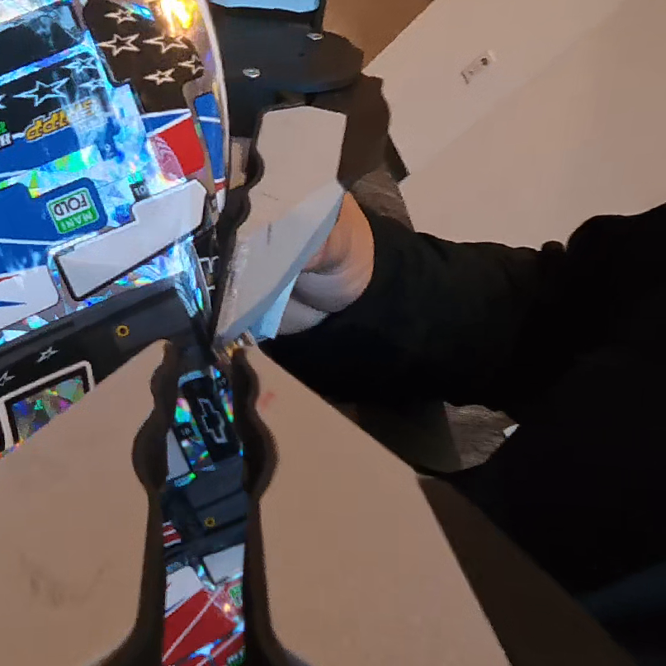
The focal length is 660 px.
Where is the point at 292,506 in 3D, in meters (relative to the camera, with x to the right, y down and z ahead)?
(-0.006, 0.024, 0.088)

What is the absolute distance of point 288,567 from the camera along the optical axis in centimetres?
7.8

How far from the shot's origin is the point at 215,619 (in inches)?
6.13

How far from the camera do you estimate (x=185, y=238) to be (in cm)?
14.9

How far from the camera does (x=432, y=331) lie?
0.396m

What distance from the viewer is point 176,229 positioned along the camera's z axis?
14.8 cm

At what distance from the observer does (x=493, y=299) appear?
1.342ft

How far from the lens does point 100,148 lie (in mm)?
135

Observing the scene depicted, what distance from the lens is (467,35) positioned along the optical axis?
112.89 inches

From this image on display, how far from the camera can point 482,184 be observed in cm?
274.7
